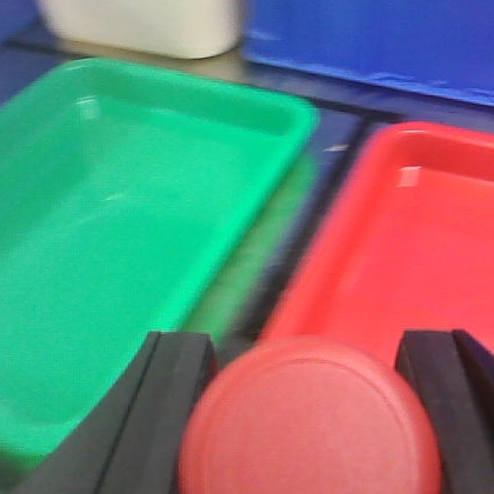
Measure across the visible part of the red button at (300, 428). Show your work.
Real size ≈ 3.5 cm
Opposite edges: (188, 428), (431, 428)
Apparent size = 431 - 188 = 243 px
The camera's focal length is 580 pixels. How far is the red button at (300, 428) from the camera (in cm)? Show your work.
Distance = focal length × real size / apparent size = 580 × 3.5 / 243 = 8.4 cm
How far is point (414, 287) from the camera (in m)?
0.39
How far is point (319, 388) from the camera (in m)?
0.09
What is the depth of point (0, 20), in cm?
63.7
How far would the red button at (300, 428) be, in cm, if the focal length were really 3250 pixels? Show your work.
Distance = focal length × real size / apparent size = 3250 × 3.5 / 243 = 46.8 cm
